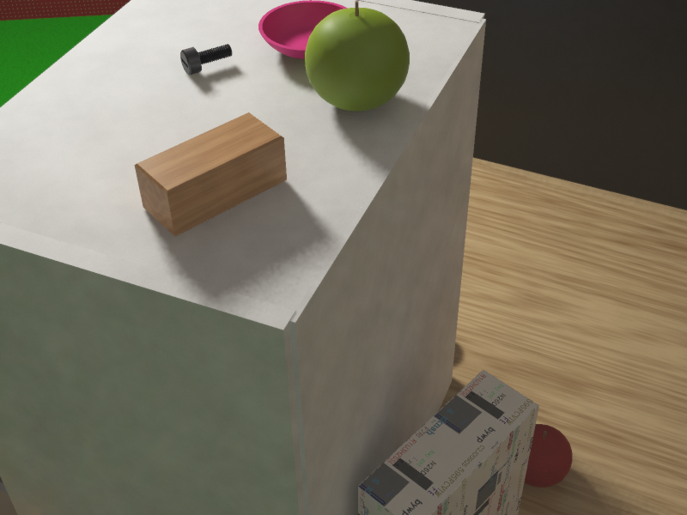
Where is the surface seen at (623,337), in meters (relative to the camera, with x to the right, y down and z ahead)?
(0.330, 0.095, 1.113)

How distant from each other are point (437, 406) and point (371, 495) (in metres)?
0.316

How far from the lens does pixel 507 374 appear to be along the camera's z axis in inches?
42.29

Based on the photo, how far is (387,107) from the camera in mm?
671

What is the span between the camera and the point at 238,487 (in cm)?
64.5

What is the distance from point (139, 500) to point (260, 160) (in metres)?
0.300

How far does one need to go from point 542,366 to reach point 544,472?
0.592 ft

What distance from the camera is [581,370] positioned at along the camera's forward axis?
3.533ft

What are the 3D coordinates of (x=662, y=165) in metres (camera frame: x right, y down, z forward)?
(0.423, -0.122, 1.254)

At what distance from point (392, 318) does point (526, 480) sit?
1.024 ft

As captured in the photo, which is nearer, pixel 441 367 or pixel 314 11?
pixel 314 11

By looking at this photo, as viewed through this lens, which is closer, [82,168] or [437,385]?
[82,168]

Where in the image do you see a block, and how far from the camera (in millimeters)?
(211, 172), 562 millimeters

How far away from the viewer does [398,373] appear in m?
0.798

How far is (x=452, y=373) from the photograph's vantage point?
1.057 metres

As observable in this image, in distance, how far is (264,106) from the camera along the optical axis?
0.674 m

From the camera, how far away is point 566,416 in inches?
40.51

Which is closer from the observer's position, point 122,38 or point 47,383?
point 47,383
